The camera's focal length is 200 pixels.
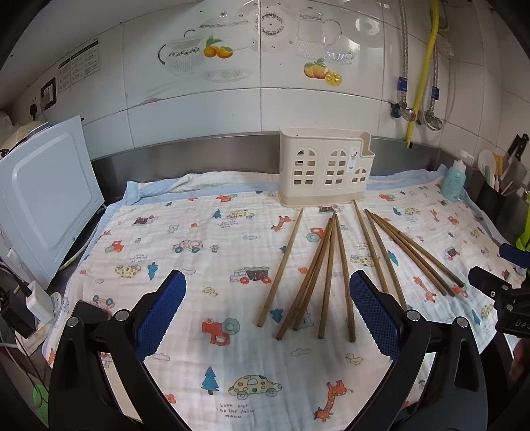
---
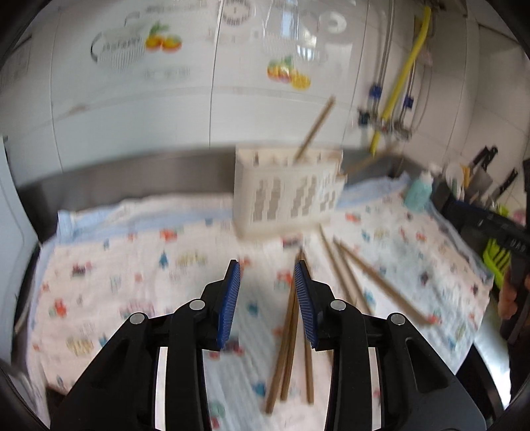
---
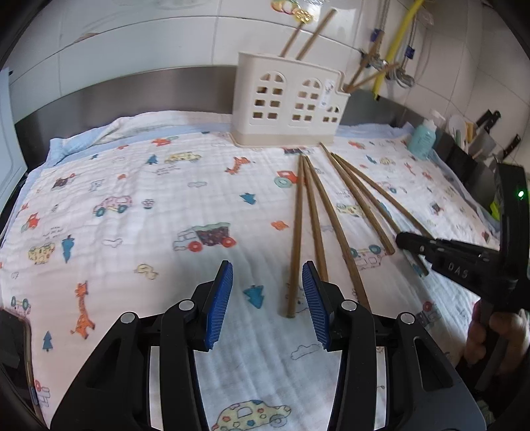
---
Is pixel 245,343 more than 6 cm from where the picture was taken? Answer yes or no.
yes

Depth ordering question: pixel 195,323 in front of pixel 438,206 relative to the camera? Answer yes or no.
yes

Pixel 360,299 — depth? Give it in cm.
around 14.7 cm

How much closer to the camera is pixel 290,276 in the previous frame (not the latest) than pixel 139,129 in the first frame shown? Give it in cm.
10.9 cm

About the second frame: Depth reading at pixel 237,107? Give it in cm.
around 34.2 cm

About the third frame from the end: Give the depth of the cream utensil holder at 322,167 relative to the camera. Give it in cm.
around 35.4 cm

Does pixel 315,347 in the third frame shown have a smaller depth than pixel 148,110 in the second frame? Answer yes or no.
yes

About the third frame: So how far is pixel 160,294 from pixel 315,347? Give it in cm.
around 11.9 cm

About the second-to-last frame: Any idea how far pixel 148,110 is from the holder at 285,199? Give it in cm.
around 28.3 cm

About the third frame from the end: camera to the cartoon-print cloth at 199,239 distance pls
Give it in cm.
around 32.2 cm

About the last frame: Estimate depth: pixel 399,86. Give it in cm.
around 47.4 cm

